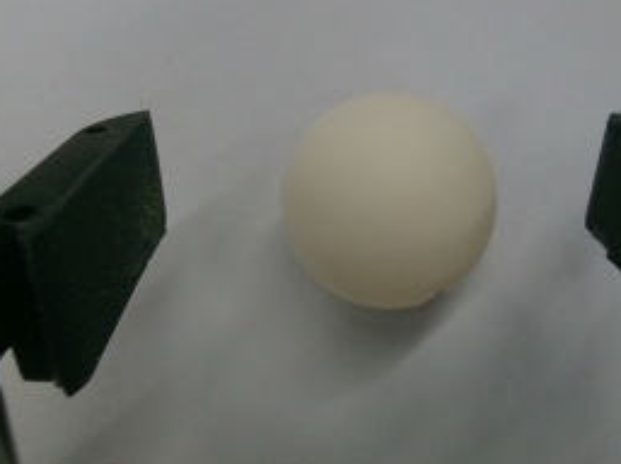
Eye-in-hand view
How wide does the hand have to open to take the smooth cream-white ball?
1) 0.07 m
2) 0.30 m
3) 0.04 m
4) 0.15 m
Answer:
3
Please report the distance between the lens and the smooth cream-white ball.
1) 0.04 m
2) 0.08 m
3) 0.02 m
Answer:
2
